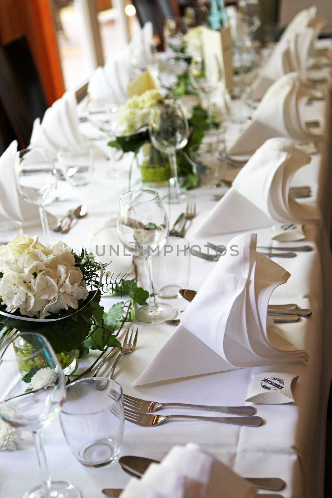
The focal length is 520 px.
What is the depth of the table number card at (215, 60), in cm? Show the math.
Endpoints: (225, 27), (230, 94)
Actual size ≈ 31.9 cm
Size in pixels = √((230 − 225)² + (94 − 27)²) = 67 px
Distance from the camera = focal length × actual size / size in pixels = 520 × 31.9 / 67 = 247.6 cm
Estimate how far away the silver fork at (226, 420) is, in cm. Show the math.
Endpoints: (124, 417), (262, 425)
Actual size ≈ 22.1 cm
Size in pixels = √((262 − 124)² + (425 − 417)²) = 138 px
Distance from the camera = focal length × actual size / size in pixels = 520 × 22.1 / 138 = 83.3 cm
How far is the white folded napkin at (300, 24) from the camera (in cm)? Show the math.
Endpoints: (281, 39), (316, 7)
Actual size ≈ 30.4 cm
Size in pixels = √((316 − 281)² + (39 − 7)²) = 47 px
Distance from the camera = focal length × actual size / size in pixels = 520 × 30.4 / 47 = 336.3 cm
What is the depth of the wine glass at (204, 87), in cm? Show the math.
Endpoints: (191, 55), (220, 121)
Actual size ≈ 33.5 cm
Size in pixels = √((220 − 191)² + (121 − 55)²) = 72 px
Distance from the camera = focal length × actual size / size in pixels = 520 × 33.5 / 72 = 241.9 cm
